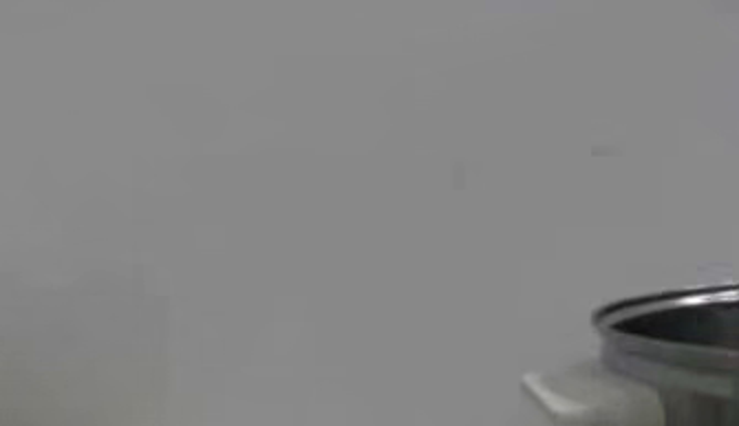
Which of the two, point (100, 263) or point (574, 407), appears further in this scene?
point (100, 263)

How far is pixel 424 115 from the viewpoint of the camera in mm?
680

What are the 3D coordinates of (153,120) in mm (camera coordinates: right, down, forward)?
(-209, -88, 688)

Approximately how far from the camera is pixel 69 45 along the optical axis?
0.691 meters

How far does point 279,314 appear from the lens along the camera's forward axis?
684 mm

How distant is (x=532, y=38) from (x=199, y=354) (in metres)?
0.421

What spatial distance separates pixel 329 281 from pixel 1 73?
0.385 metres

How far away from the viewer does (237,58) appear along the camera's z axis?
68.6 centimetres

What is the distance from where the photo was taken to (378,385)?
0.681 meters

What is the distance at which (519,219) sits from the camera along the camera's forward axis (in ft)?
2.223

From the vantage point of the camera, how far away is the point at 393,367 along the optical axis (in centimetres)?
68.1

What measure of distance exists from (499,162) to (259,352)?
28.4 cm

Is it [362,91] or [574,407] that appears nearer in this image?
[574,407]

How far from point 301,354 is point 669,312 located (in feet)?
1.125

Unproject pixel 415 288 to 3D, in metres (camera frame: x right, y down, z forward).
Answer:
(0.041, 0.071, 0.681)

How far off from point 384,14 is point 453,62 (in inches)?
2.99

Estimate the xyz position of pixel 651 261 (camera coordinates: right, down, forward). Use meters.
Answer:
(0.247, 0.045, 0.674)

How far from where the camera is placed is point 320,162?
26.90 inches

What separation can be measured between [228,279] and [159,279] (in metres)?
0.068

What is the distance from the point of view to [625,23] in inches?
26.58
